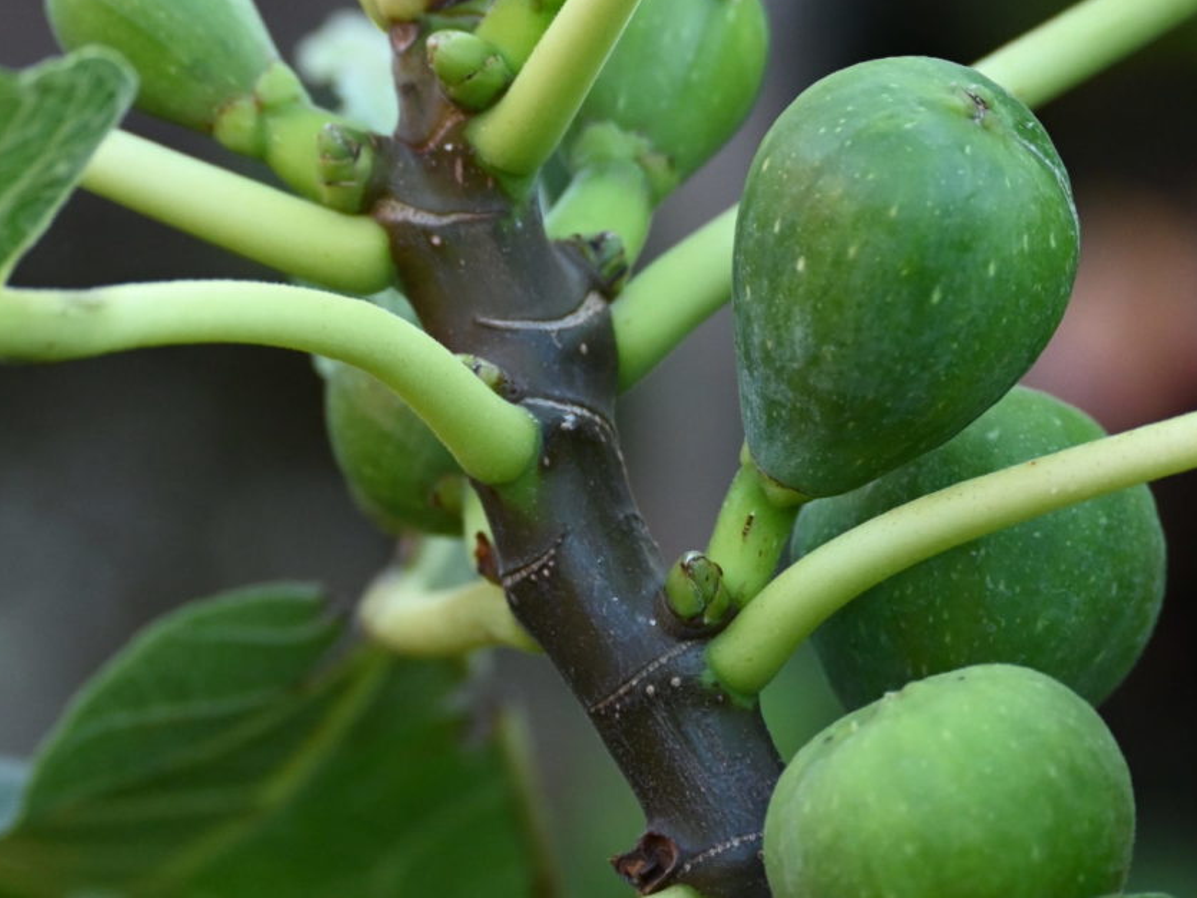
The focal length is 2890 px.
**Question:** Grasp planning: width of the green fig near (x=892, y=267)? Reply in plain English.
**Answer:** The green fig near (x=892, y=267) has a width of 3.1 cm.

